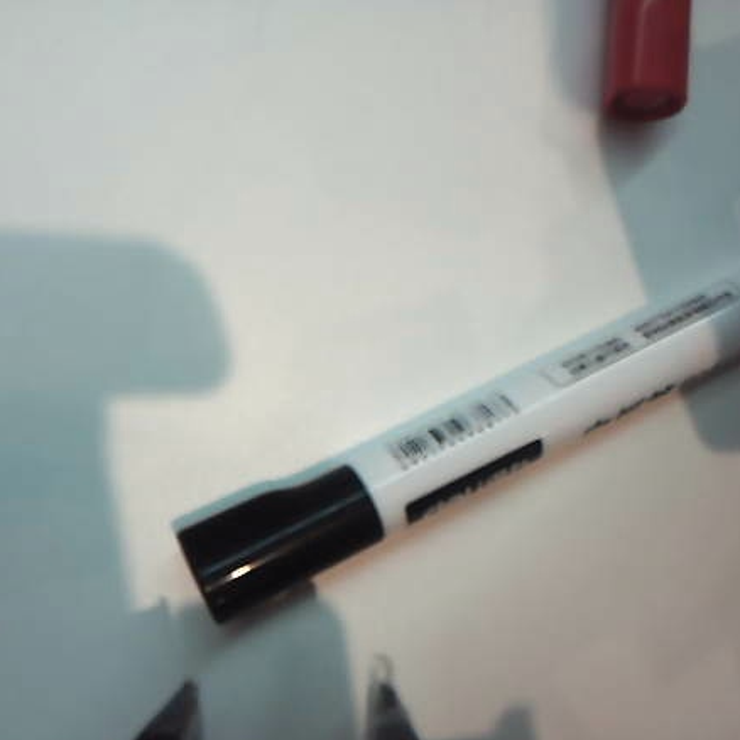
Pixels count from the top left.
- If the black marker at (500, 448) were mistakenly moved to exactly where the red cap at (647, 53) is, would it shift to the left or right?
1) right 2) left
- 1
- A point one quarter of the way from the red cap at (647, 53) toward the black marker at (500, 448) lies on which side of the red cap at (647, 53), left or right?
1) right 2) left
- 2
